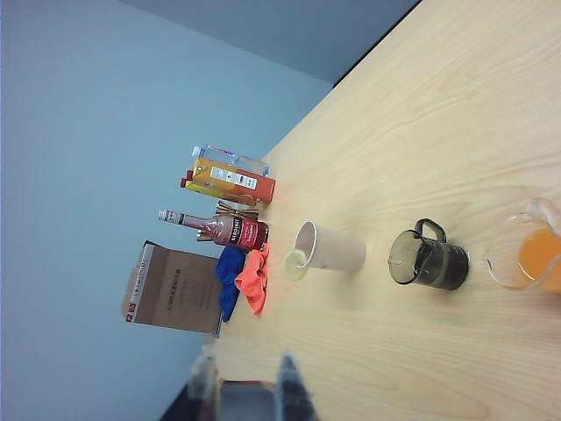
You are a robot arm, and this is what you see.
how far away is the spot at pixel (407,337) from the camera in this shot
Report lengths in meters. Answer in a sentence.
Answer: The distance from the camera to the spot at pixel (407,337) is 0.476 meters.
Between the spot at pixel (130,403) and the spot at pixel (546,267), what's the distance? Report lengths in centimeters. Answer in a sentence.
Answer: The real-world distance between the spot at pixel (130,403) and the spot at pixel (546,267) is approximately 195.1 centimeters.
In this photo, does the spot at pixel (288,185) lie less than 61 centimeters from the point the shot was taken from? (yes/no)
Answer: no
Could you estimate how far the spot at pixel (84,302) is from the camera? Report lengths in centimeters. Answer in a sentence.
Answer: The estimated depth of the spot at pixel (84,302) from the camera is 185.4 centimeters.
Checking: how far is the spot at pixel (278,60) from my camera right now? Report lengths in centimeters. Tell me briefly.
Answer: The depth of the spot at pixel (278,60) is 246.4 centimeters.
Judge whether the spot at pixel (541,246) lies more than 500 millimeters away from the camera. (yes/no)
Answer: no
